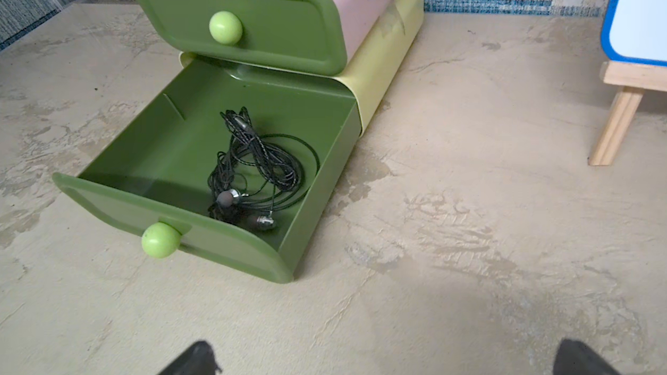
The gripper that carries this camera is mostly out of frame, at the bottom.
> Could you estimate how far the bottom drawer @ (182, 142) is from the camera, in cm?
36.9
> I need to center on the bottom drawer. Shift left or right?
left
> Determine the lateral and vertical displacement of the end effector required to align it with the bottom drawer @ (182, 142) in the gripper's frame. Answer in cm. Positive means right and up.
[-21.4, -6.1]
